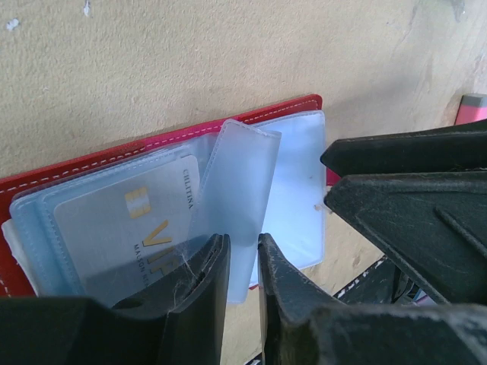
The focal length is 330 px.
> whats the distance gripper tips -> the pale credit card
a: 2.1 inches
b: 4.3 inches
a
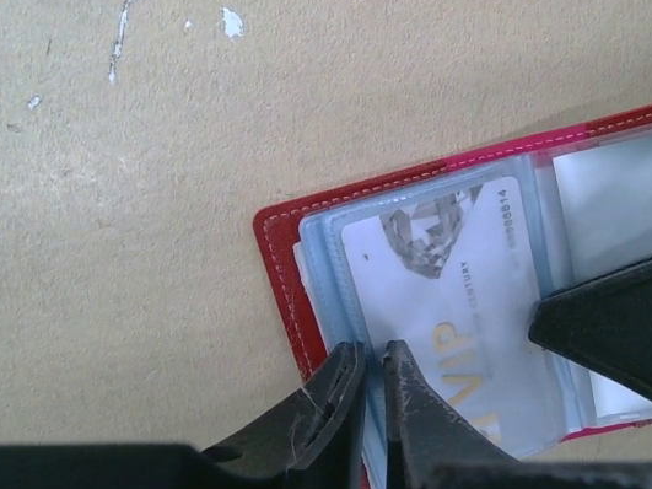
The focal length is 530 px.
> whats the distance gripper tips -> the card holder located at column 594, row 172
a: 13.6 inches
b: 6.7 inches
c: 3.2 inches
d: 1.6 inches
c
